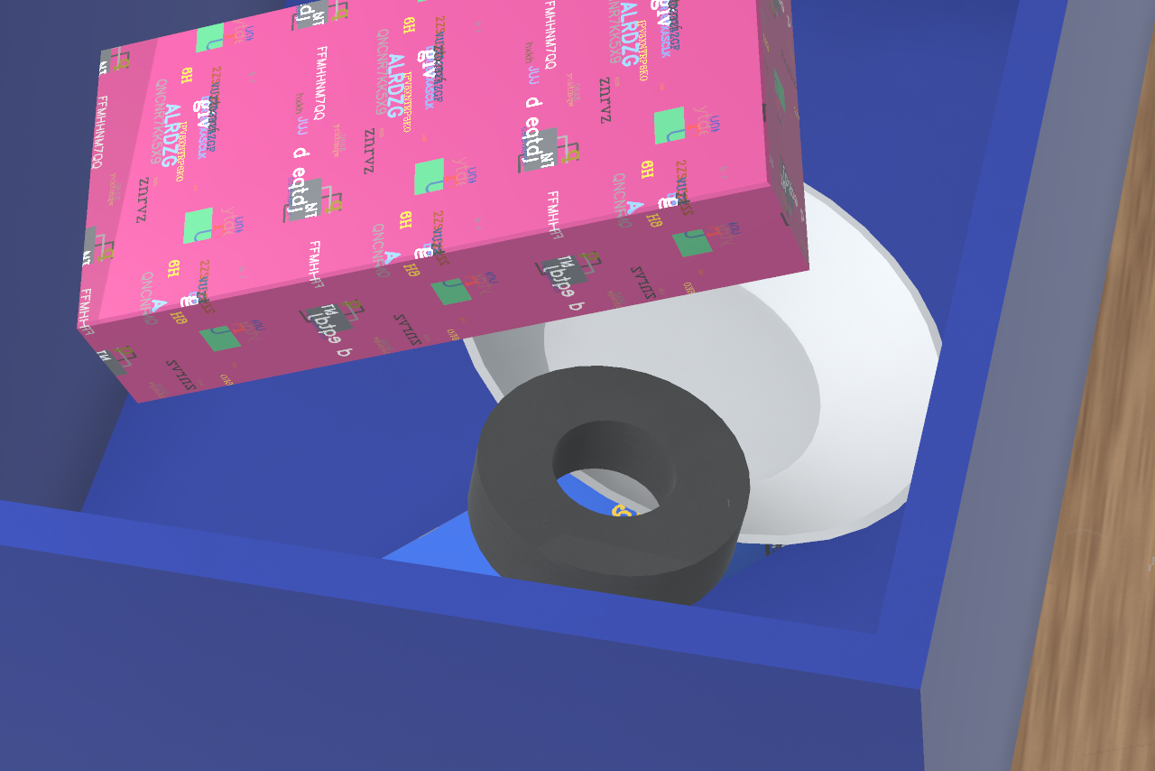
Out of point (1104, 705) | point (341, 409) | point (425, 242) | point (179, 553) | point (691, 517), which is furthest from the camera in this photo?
point (341, 409)

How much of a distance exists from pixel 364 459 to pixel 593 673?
29.9 centimetres

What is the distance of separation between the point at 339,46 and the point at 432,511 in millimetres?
196

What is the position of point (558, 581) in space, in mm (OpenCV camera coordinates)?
(-5, 49, 770)

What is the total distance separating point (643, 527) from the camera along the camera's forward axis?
0.776 m

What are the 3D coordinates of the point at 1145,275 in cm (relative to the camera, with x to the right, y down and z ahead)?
(17.4, -3.4, 95.3)

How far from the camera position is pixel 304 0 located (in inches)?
41.65

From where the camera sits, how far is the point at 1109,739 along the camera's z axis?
2.824ft

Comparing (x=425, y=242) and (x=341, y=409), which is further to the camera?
(x=341, y=409)

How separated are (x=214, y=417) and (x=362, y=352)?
202 millimetres

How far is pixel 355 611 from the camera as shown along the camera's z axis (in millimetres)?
657

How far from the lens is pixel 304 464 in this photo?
37.16 inches

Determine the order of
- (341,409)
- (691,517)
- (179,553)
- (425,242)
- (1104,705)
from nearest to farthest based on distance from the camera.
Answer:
(179,553) < (425,242) < (691,517) < (1104,705) < (341,409)

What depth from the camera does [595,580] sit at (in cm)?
76.6

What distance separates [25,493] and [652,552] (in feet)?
0.726

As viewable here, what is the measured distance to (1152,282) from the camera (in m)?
0.951

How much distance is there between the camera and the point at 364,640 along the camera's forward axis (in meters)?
0.666

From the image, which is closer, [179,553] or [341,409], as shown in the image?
[179,553]

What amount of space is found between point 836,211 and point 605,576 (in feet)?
0.620

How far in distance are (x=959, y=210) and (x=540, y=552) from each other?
26.1 cm

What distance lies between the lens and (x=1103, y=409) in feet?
3.037

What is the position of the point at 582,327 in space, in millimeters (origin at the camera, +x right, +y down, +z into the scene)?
(1, -16, 874)

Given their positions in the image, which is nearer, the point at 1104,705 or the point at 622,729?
the point at 622,729
